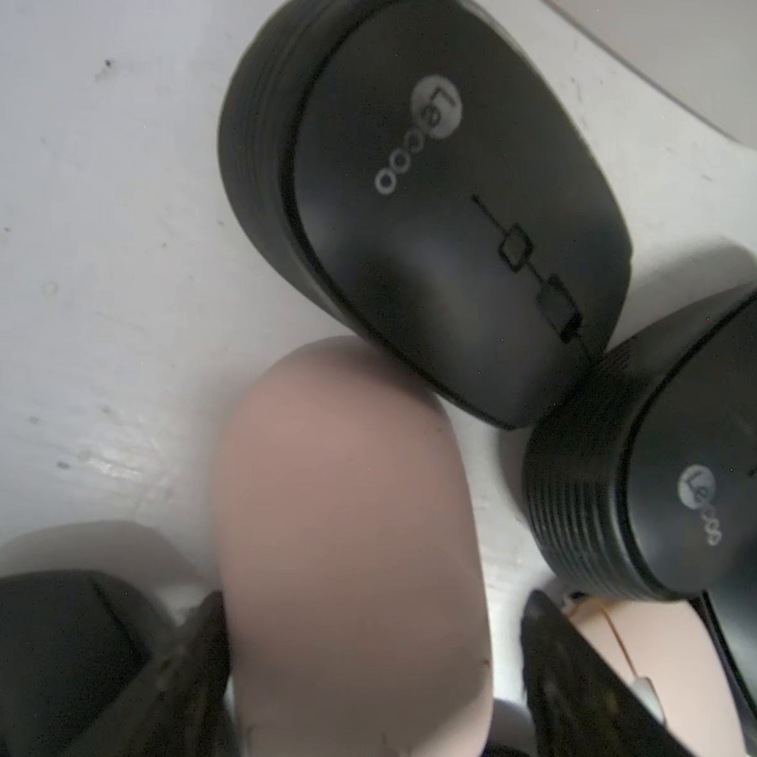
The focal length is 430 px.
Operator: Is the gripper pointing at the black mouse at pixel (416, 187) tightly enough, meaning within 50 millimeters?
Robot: no
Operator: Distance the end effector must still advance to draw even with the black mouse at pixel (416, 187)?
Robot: roughly 1.6 centimeters
